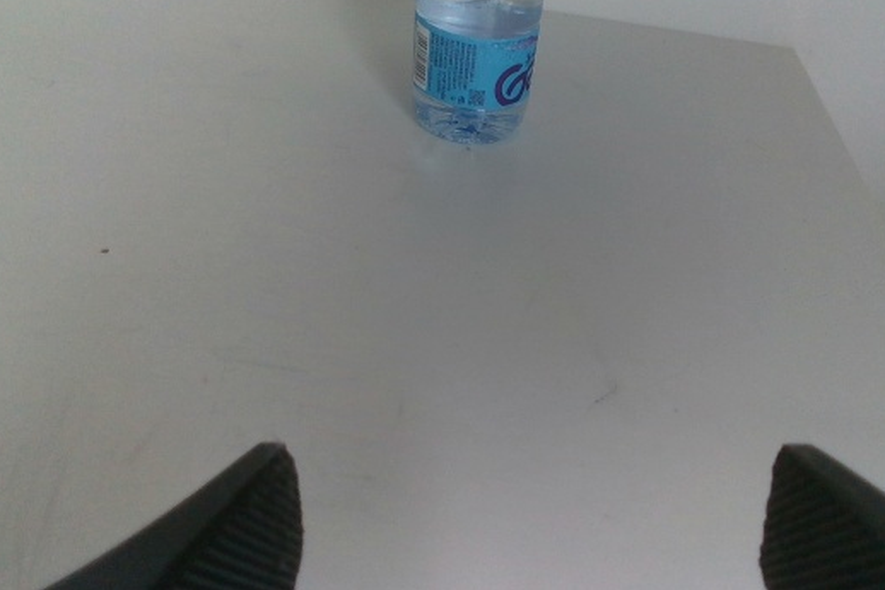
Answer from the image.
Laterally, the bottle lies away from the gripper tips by 1.8 cm to the left.
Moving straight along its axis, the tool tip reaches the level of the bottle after 30.4 cm.
